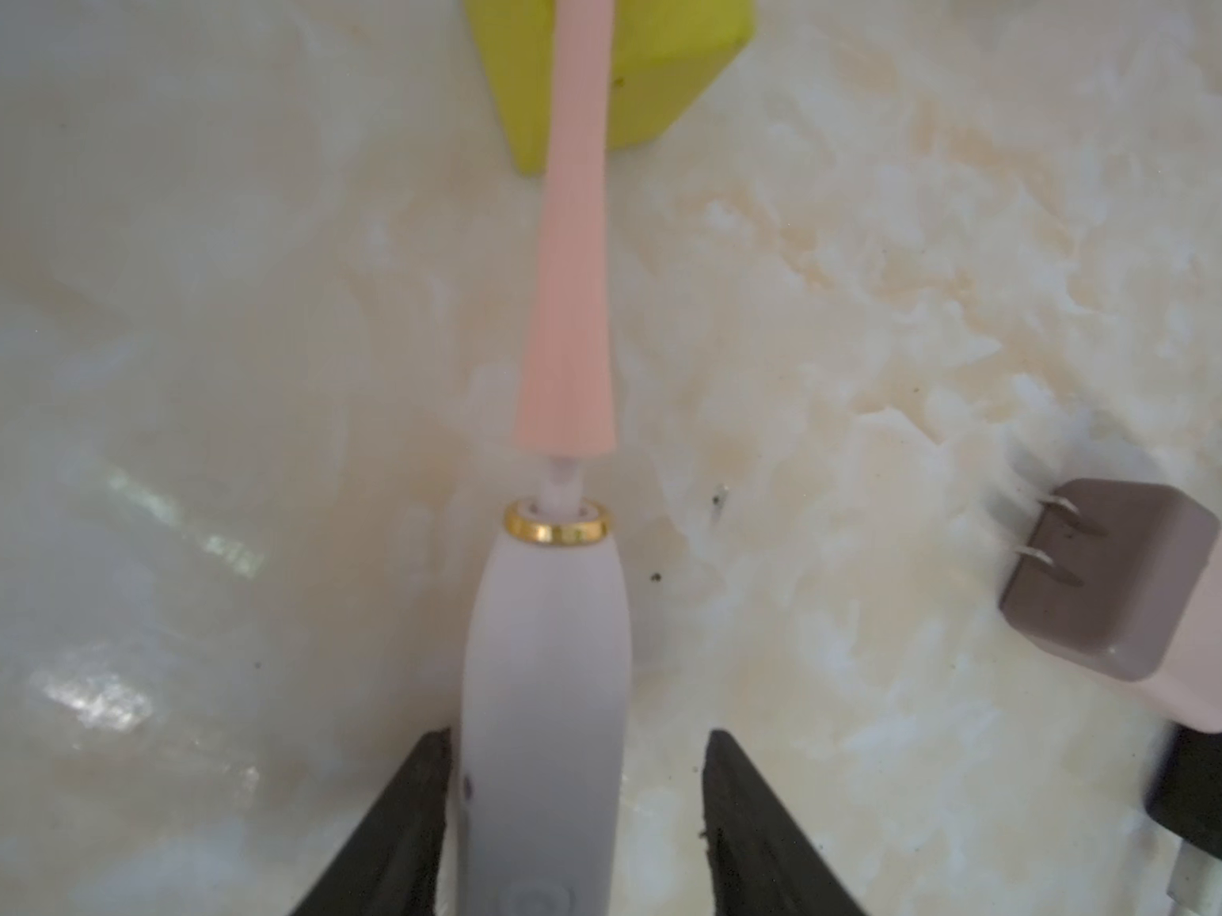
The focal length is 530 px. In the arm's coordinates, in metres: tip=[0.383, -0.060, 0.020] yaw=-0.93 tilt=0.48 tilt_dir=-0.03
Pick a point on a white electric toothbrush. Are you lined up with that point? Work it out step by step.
White electric toothbrush: pixel (531, 895)
Going straight down, the gripper lands at: (580, 764)
Gap right in the picture ~ -0.014 m
Gap up in the picture ~ -0.005 m
Picture right, in the arm's axes = (cos(yaw), sin(yaw)) = (cos(-0.93), sin(-0.93)) = (0.598, -0.802)
Picture up, in the arm's axes = (-sin(yaw), cos(yaw)) = (0.802, 0.598)
Move = gap right * picture right + gap up * picture up = -0.014 * (0.598, -0.802) + (-0.005) * (0.802, 0.598) = (-0.012, 0.008) m
New position = tip + move = (0.383, -0.060) + (-0.012, 0.008) = (0.371, -0.052) m
Distance to move = sqrt((-0.012)**2 + 0.008**2) = 0.014 m
Lined up (within 0.02 m)? 0.014 < 0.02, so yes
